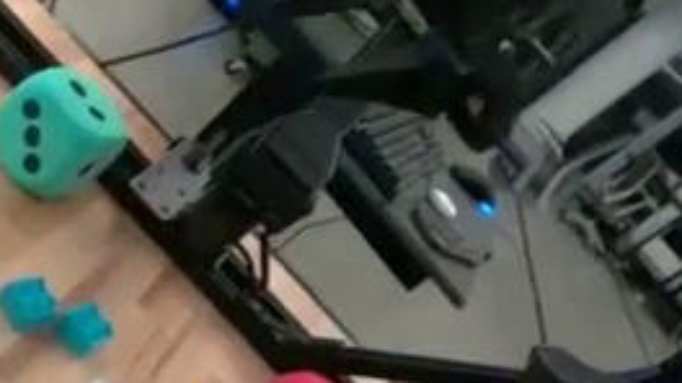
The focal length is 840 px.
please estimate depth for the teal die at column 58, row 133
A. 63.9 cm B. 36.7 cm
A
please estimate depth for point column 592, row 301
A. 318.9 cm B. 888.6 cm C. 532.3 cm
C
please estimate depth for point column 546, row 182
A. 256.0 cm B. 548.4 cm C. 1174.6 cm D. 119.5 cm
B
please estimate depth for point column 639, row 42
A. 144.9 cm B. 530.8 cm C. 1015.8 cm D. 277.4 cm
B
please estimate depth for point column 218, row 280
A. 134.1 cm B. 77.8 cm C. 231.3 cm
B
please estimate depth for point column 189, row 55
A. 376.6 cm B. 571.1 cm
A
